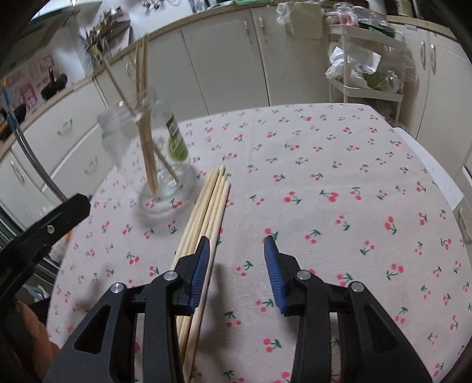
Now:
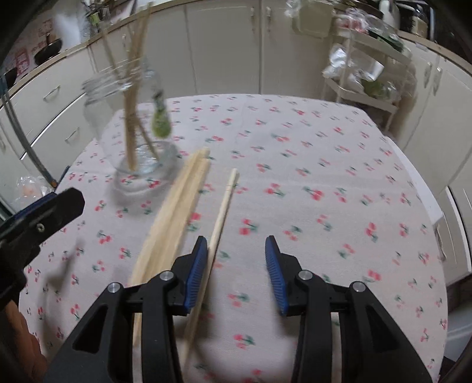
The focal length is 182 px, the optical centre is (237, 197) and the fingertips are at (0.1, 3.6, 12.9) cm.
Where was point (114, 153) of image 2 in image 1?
[135, 179]
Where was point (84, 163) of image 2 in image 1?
[107, 191]
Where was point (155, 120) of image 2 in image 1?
[170, 144]
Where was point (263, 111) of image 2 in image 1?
[272, 123]
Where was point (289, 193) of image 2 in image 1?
[305, 199]
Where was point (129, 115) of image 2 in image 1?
[146, 143]
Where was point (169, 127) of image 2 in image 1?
[185, 149]
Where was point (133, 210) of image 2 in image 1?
[159, 230]
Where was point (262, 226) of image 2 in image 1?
[282, 233]
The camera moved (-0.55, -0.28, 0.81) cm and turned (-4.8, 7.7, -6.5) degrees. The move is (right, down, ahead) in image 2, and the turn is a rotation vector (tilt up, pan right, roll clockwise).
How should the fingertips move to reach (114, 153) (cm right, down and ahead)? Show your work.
Same point in image 1: (135, 179)
Lens distortion: too large to triangulate
Depth ≈ 14.6 cm
Right of the camera ≈ -12.2 cm
Down from the camera ≈ -4.4 cm
From the fingertips = (right, down, depth) - fingertips = (-12.2, -4.4, 14.6) - (0.1, 3.6, 12.9) = (-12.3, -8.0, 1.7) cm
Between the fingers? no
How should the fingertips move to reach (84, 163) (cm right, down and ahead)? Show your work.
Same point in image 1: (107, 191)
Lens distortion: too large to triangulate
Depth ≈ 20.3 cm
Right of the camera ≈ -23.6 cm
Down from the camera ≈ -5.3 cm
From the fingertips = (right, down, depth) - fingertips = (-23.6, -5.3, 20.3) - (0.1, 3.6, 12.9) = (-23.7, -8.9, 7.4) cm
Between the fingers? no
